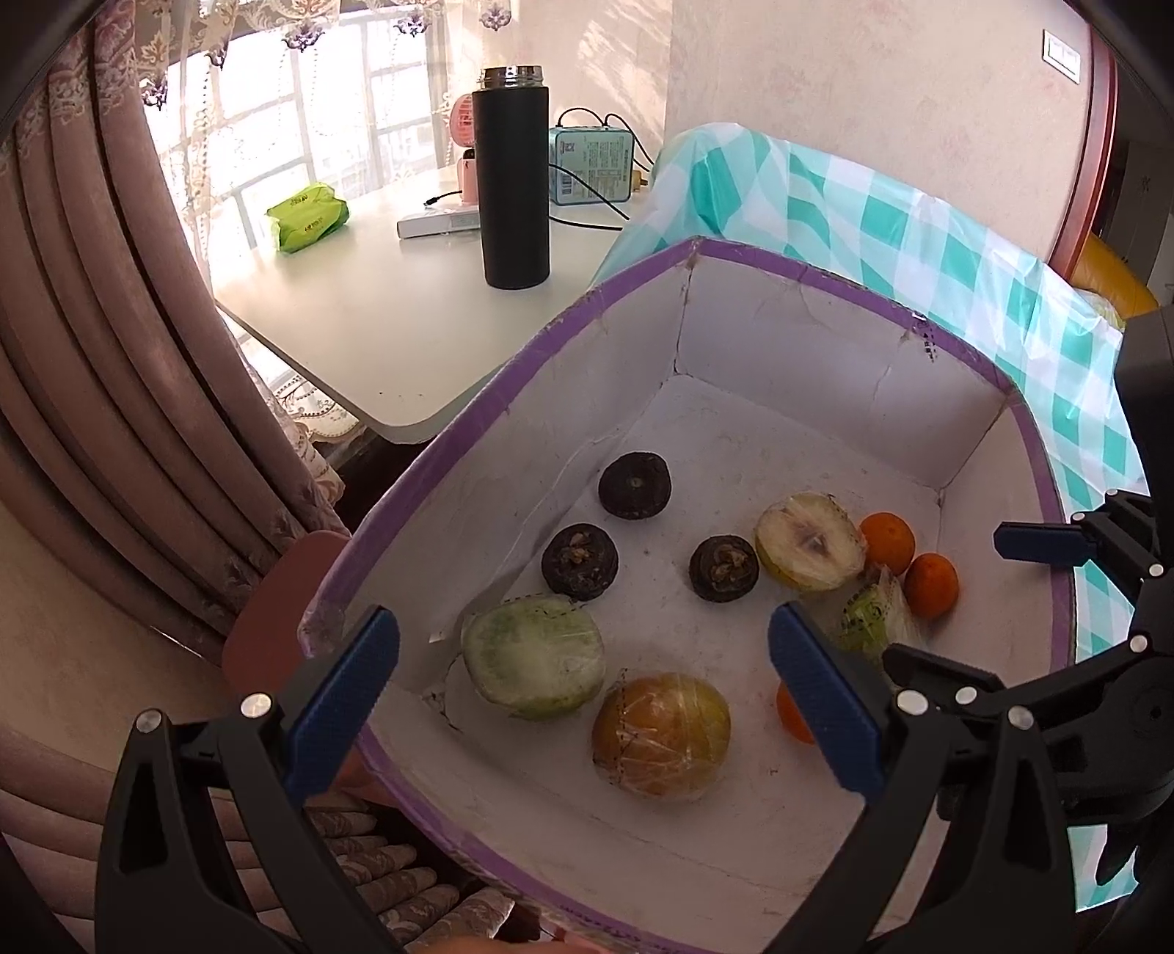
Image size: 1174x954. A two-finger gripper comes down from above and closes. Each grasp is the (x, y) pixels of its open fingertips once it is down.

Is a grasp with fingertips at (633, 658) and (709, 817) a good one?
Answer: Yes

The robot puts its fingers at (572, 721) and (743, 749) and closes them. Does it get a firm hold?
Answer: No

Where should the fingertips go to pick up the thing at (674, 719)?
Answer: [[580, 738], [737, 738]]

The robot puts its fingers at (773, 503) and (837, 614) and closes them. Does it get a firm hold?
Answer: No

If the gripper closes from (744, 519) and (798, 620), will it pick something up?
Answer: Yes

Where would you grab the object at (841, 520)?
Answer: [[745, 505], [804, 633]]

